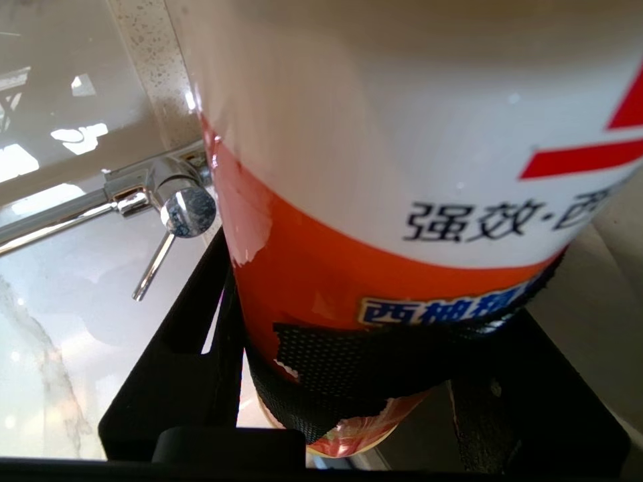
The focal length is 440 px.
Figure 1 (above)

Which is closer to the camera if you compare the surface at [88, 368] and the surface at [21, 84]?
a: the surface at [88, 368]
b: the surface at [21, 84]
b
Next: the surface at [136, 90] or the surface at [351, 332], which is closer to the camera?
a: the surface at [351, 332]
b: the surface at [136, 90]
a
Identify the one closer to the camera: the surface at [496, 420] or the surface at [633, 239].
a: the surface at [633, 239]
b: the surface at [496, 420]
b
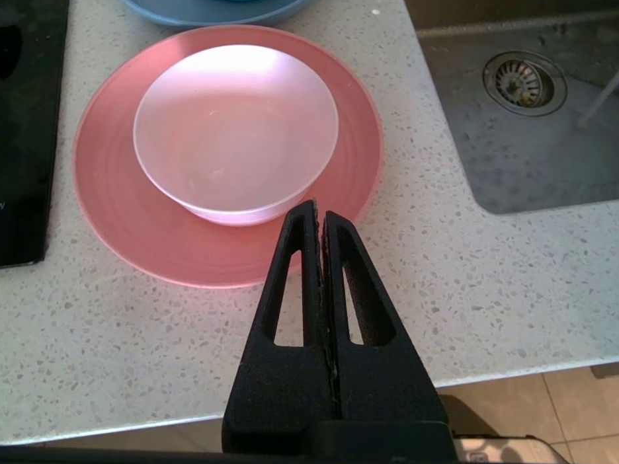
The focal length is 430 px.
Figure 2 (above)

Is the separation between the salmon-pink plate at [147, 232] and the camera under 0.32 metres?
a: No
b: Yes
b
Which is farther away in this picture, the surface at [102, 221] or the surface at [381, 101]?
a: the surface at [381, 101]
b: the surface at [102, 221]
a
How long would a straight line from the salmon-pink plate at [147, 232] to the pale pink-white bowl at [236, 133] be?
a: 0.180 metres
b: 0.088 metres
b
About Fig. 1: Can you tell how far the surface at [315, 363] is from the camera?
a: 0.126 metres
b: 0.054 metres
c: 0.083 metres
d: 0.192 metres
c
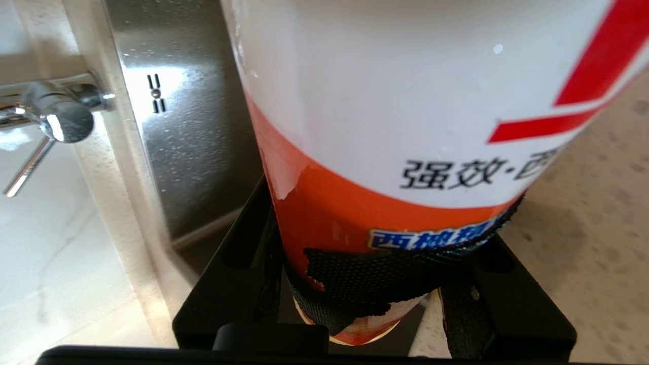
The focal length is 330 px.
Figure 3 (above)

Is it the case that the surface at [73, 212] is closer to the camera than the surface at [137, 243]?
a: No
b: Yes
b
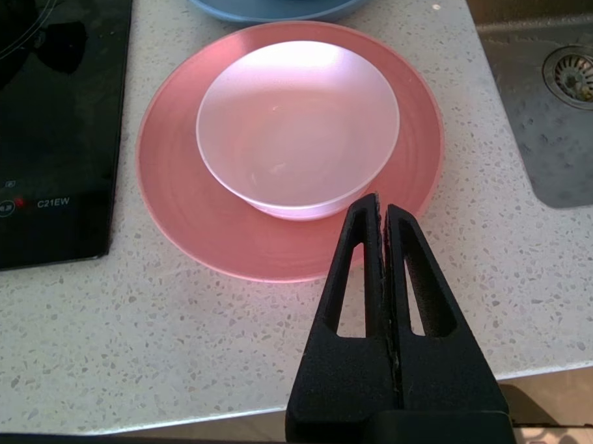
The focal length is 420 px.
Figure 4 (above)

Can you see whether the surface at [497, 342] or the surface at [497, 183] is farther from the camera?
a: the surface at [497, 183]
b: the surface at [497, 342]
a
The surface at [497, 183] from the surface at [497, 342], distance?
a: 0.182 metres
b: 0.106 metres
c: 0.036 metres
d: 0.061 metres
b
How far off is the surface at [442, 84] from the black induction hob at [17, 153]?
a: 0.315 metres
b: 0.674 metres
a
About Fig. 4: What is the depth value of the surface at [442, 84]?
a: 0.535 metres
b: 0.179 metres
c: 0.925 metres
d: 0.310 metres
d
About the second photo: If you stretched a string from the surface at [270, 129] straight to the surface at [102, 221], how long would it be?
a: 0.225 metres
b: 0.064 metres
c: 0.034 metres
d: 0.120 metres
d
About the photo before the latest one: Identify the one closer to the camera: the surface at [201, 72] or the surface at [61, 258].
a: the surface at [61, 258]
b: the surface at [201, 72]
b
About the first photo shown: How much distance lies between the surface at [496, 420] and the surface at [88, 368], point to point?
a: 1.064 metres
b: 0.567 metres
b
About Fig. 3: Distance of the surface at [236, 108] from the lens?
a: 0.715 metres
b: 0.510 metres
b
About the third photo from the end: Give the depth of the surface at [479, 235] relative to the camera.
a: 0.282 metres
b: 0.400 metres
a
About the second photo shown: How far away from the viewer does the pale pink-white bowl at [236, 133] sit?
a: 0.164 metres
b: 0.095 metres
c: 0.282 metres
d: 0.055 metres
c
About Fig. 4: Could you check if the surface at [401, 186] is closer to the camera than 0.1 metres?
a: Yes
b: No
b
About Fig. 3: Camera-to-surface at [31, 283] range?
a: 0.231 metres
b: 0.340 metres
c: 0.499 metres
c
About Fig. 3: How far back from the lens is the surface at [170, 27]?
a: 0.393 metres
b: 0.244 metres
a
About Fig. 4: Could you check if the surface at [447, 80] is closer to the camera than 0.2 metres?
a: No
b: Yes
a
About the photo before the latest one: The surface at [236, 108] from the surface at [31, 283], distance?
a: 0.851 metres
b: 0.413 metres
b
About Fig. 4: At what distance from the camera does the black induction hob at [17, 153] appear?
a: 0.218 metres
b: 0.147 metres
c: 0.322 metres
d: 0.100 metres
c
